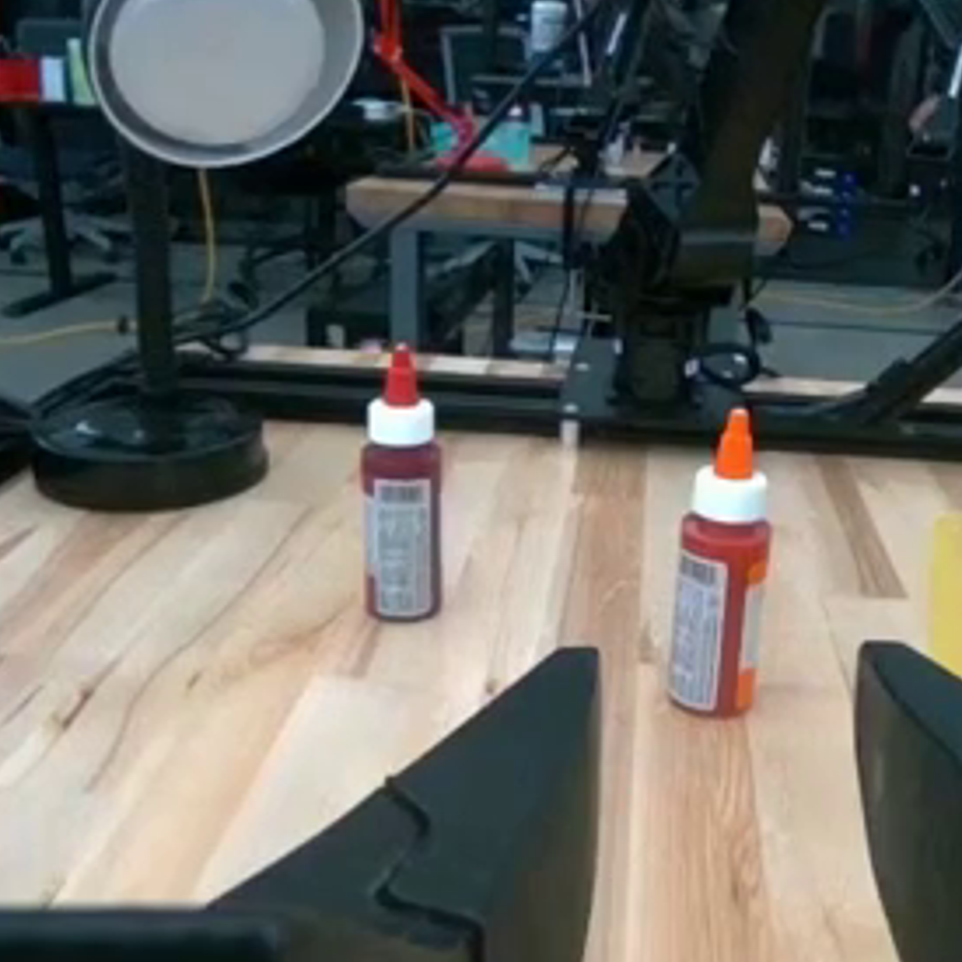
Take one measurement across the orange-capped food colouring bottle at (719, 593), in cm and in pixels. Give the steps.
Actual size ≈ 12.0 cm
Opposite edges: (706, 715), (740, 409)
Size in pixels = √((740 − 706)² + (715 − 409)²) = 308 px
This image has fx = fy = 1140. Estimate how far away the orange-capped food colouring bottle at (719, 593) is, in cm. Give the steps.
Distance from the camera = focal length × actual size / size in pixels = 1140 × 12.0 / 308 = 44.4 cm
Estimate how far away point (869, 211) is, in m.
3.290
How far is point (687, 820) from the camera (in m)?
0.386
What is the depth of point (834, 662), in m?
0.495
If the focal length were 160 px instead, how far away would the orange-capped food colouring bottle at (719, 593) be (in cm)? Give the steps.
Distance from the camera = focal length × actual size / size in pixels = 160 × 12.0 / 308 = 6.2 cm
